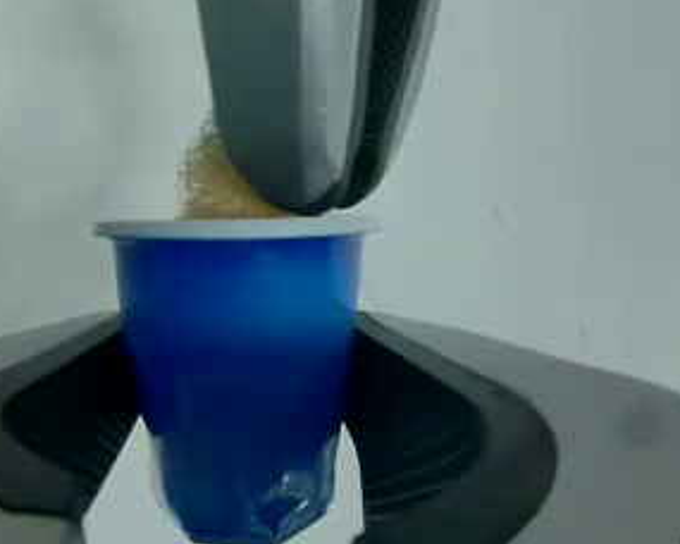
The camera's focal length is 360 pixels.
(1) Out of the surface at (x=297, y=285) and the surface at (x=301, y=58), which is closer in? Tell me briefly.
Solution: The surface at (x=301, y=58), it seems.
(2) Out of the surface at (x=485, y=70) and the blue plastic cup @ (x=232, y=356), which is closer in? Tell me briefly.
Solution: The blue plastic cup @ (x=232, y=356), it seems.
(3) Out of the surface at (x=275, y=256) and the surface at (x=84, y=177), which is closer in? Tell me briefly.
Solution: The surface at (x=275, y=256), it seems.
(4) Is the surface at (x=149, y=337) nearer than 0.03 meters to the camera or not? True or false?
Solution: False
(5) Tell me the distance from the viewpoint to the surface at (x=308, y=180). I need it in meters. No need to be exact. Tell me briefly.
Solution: Estimated at 0.07 meters.
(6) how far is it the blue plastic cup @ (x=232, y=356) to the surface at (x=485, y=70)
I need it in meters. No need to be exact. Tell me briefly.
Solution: 0.53 meters
